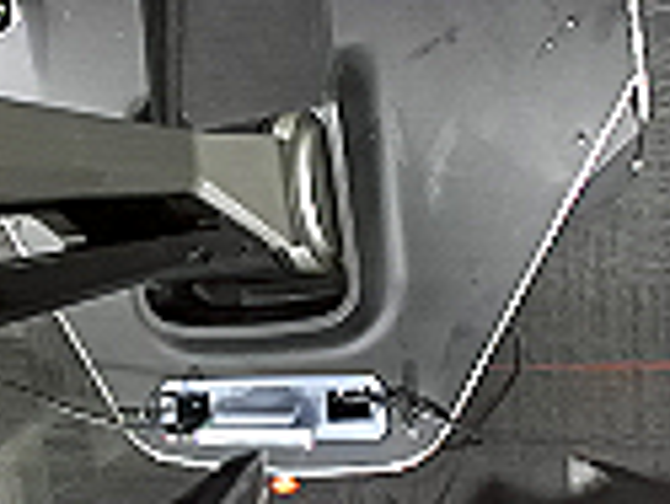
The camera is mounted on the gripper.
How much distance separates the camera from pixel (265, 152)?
32.5 cm
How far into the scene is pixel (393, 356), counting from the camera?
39.6 cm
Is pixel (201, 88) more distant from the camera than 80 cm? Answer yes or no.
no
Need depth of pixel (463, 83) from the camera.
37.3 cm
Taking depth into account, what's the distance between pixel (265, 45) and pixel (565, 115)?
28.3 cm
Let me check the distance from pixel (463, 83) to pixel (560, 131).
8.4 cm
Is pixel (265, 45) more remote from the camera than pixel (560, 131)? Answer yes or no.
yes
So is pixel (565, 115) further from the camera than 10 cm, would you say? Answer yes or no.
yes
